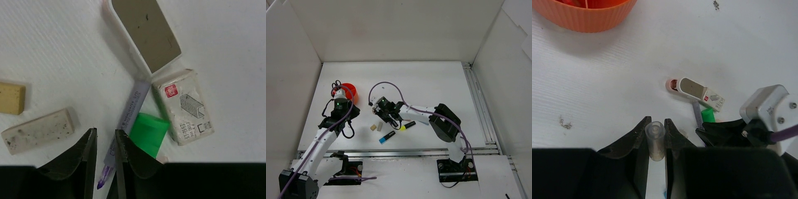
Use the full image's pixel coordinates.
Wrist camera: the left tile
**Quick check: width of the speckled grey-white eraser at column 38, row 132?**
0.8 inches or so.

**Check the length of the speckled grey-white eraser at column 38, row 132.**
It measures roughly 2.3 inches.

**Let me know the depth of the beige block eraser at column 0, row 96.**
Roughly 6.0 inches.

